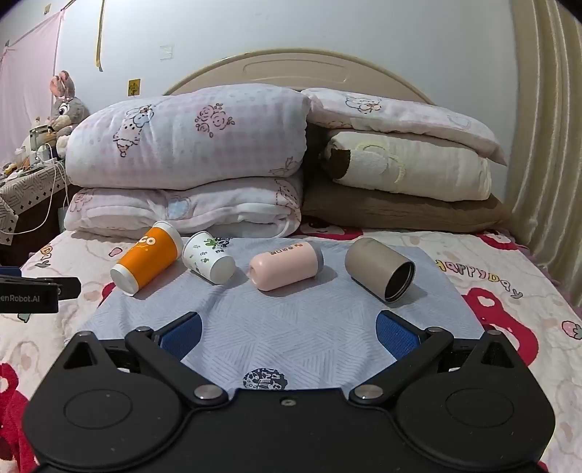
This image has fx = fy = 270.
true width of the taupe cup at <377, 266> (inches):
2.9
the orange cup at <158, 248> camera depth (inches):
17.5
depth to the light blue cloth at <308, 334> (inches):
14.1
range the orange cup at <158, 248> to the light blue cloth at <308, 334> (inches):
11.7
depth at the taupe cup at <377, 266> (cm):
40.5
